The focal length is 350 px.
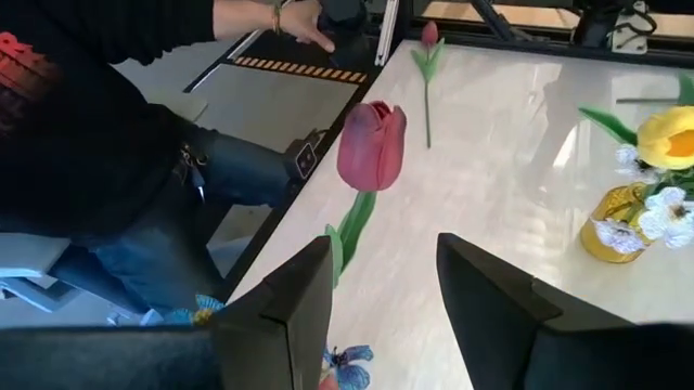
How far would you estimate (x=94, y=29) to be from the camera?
0.477 metres

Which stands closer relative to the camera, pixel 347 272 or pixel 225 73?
pixel 347 272

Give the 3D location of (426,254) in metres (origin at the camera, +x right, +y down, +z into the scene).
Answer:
(0.104, 0.077, 0.450)

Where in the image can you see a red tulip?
(371, 146)

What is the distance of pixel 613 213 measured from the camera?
365mm

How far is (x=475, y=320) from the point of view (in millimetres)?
81

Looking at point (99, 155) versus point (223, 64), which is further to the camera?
point (223, 64)

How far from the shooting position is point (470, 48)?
704mm

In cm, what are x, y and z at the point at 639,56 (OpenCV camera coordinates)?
(50.5, -23.5, 59.7)

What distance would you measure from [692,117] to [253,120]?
190.1 cm

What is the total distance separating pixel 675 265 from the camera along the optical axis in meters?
0.396

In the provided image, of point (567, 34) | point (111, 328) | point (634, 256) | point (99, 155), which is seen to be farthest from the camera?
point (567, 34)

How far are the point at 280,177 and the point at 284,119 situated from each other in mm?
1339

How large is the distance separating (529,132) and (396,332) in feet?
1.228

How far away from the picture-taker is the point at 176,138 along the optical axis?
0.612 metres

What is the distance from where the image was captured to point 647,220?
0.652 ft

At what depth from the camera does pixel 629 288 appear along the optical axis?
388 millimetres

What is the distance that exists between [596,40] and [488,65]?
7.45 inches
